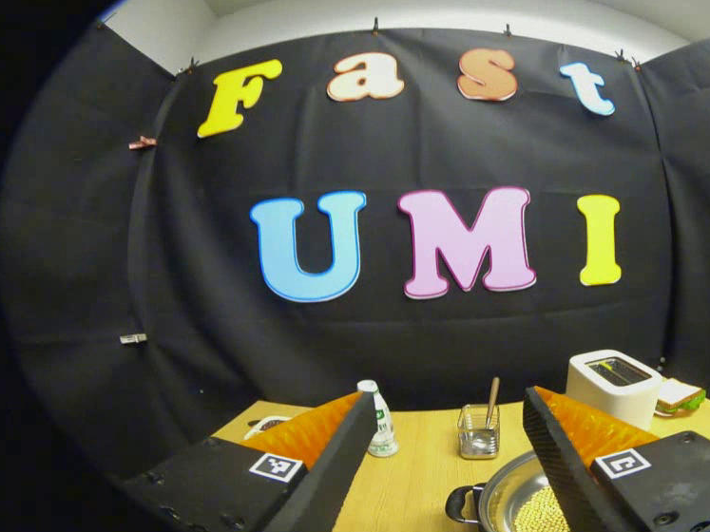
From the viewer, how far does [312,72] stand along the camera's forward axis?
2.625ft

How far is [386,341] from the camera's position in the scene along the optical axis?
0.786m

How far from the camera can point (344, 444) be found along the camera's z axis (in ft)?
0.327

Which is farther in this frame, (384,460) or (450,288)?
(450,288)

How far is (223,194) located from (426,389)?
2.812ft

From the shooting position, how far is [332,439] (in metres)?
0.099

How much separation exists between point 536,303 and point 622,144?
693mm

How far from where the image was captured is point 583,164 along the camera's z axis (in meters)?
0.675

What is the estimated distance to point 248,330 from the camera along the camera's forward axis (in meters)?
0.830

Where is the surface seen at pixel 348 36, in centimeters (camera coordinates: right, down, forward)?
(-10.9, -89.5, 78.8)

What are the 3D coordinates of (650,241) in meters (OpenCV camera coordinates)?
(0.905, -0.084, 0.613)

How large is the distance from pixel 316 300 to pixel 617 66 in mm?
1495

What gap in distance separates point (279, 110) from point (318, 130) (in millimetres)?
168

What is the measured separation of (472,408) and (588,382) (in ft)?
0.774

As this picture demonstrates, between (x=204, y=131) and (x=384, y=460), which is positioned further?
(x=204, y=131)

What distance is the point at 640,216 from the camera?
620 mm

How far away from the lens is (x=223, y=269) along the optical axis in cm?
83.4

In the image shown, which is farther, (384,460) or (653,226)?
(653,226)

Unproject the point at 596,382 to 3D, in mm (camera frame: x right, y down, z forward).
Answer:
(382, 234, 354)

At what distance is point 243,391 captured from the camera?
84.1cm

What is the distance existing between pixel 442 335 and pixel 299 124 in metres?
0.790
